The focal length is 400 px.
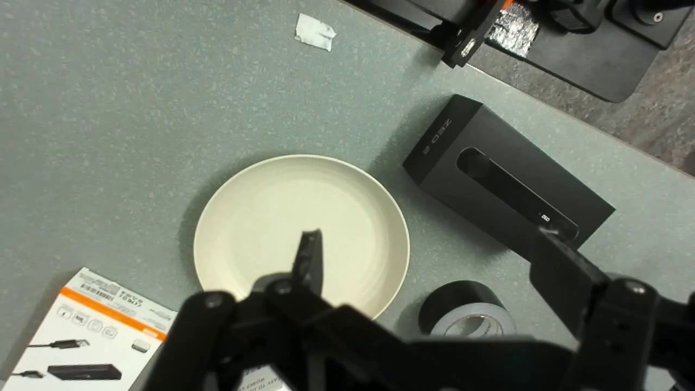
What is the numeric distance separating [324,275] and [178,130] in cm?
24.7

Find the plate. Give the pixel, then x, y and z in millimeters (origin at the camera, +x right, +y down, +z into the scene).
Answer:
[271,217], at (-95, 25, 483)

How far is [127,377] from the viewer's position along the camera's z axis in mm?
503

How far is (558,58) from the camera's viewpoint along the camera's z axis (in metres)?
0.43

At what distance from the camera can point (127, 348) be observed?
48.8 centimetres

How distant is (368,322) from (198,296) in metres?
0.05

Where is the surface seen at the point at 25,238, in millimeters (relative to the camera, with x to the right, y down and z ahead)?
(-384, 49, 472)

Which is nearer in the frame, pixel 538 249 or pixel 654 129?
pixel 538 249

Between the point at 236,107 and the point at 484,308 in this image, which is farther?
the point at 484,308

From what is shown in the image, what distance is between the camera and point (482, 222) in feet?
1.40

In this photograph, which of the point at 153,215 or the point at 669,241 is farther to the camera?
the point at 669,241

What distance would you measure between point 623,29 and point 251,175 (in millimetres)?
430

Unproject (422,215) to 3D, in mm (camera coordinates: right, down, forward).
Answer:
(92, 23, 502)

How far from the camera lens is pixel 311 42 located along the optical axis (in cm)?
41.7

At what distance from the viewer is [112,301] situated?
47.8cm

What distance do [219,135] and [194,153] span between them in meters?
0.04

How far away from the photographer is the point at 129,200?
466mm

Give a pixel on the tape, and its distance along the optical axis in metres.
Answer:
(455, 301), 0.504 metres

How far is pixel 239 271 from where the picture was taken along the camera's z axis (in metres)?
0.51
